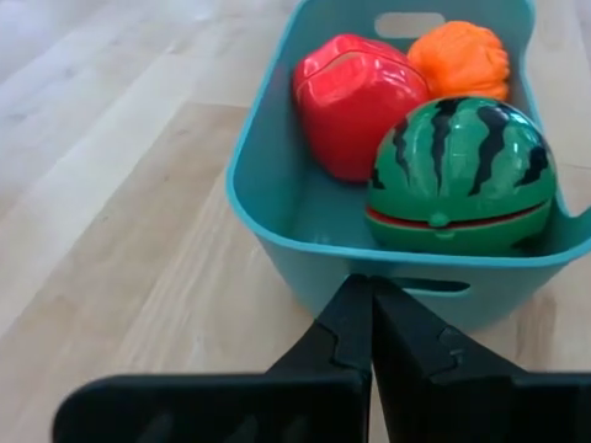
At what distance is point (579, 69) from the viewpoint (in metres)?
0.24

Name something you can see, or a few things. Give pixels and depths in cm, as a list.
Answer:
- red tomato [351,100]: 15.1 cm
- orange ball [458,60]: 16.1 cm
- striped green melon [462,166]: 11.3 cm

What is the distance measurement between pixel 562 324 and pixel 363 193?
0.308 feet

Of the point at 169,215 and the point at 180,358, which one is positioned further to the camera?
the point at 169,215

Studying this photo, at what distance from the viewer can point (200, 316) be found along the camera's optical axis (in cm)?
16.1

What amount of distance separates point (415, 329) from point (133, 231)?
0.16 metres

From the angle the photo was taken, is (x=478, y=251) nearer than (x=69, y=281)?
Yes

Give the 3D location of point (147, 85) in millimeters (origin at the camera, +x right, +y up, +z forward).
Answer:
(-98, 91, 278)

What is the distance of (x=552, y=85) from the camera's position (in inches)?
8.99

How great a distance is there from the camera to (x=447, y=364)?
0.06 meters

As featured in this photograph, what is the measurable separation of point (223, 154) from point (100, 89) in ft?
0.39

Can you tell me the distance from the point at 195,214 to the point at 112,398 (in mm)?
163

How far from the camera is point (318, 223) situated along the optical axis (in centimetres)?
17.2

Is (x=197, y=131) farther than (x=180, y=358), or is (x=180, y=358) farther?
(x=197, y=131)

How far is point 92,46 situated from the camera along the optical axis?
0.32 m

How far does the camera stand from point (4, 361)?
16.0 centimetres

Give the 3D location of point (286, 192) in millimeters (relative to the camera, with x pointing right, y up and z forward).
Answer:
(-3, 12, 166)

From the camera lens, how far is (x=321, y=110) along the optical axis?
157mm
